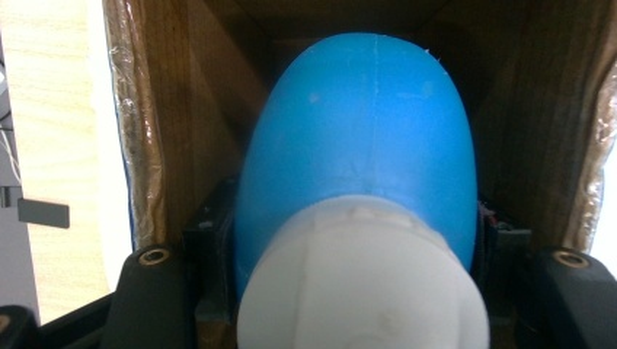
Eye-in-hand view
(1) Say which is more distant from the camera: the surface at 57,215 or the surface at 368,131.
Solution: The surface at 57,215
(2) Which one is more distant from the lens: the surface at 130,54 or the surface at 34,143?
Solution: The surface at 34,143
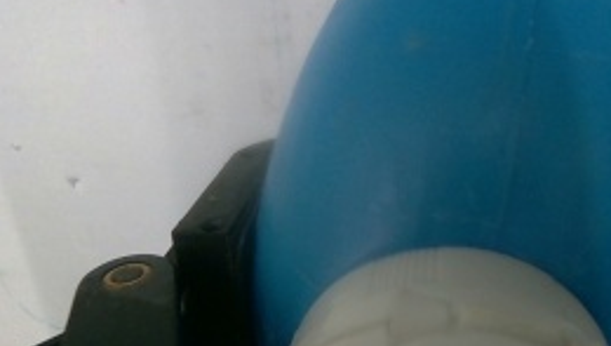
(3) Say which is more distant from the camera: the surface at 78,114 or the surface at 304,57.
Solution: The surface at 78,114
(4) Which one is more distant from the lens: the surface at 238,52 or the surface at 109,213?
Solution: The surface at 109,213
